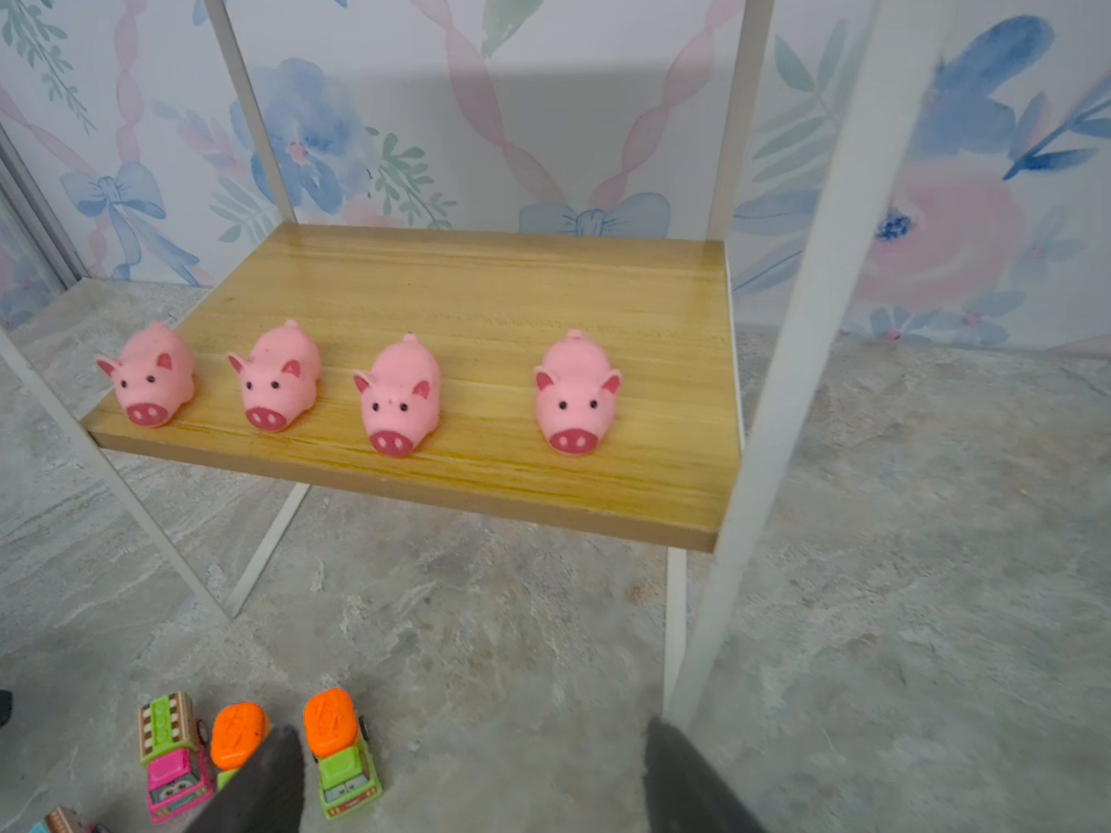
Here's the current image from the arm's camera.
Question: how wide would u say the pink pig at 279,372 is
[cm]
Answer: About 3.7 cm.

